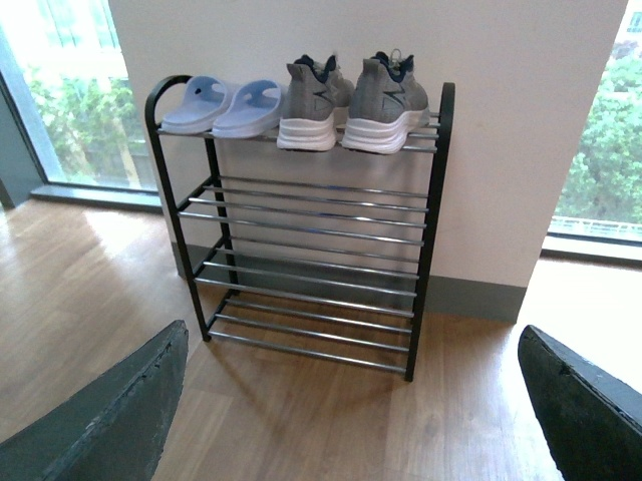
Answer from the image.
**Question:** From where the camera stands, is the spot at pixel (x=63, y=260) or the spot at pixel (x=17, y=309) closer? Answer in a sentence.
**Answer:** Checking the spot at pixel (x=63, y=260) against the spot at pixel (x=17, y=309), the one with less depth is the spot at pixel (x=17, y=309).

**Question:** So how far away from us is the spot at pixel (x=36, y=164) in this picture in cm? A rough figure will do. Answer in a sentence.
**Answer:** Measured from the camera, the spot at pixel (x=36, y=164) is 153 cm away.

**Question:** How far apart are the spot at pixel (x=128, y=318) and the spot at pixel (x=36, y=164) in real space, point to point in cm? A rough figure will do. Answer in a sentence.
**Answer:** The Euclidean distance from the spot at pixel (x=128, y=318) to the spot at pixel (x=36, y=164) measures 90 cm.

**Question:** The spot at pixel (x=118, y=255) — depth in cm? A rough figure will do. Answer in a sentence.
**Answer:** The spot at pixel (x=118, y=255) lies at roughly 132 cm from the camera.

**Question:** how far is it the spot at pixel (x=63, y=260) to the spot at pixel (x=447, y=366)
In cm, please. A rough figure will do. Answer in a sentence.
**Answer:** The straight-line distance between the spot at pixel (x=63, y=260) and the spot at pixel (x=447, y=366) is 123 cm.

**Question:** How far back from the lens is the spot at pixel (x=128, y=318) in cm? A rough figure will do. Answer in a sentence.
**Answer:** The spot at pixel (x=128, y=318) appears at a camera distance of 107 cm.

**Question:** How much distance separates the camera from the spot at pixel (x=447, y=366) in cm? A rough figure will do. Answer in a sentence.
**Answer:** Measured from the camera, the spot at pixel (x=447, y=366) is 87 cm away.

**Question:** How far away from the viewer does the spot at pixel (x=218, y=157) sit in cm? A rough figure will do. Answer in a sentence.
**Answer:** Looking through the camera, the spot at pixel (x=218, y=157) is about 92 cm away.

